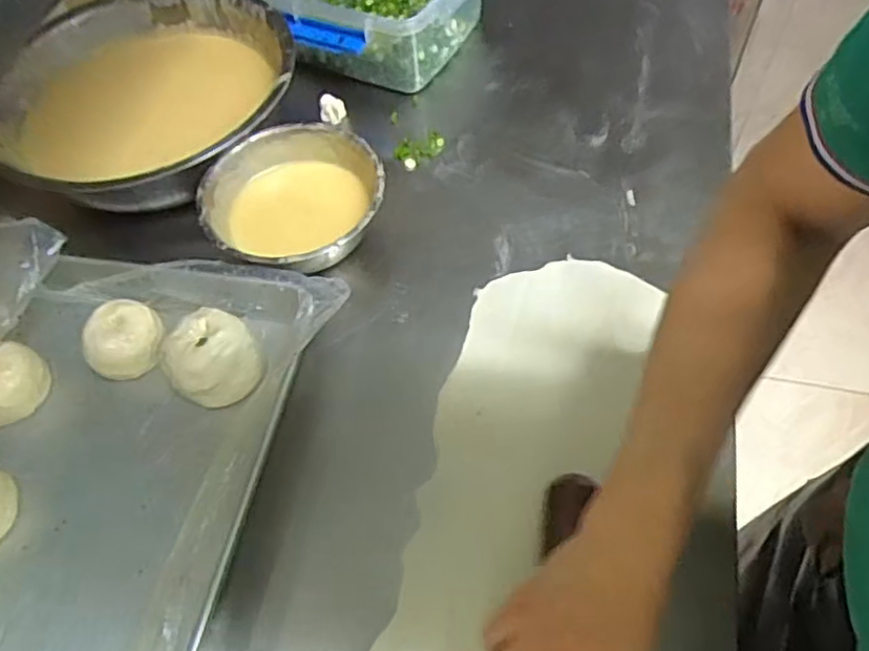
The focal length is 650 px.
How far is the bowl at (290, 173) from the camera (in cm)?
61.8
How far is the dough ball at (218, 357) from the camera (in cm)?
54.5
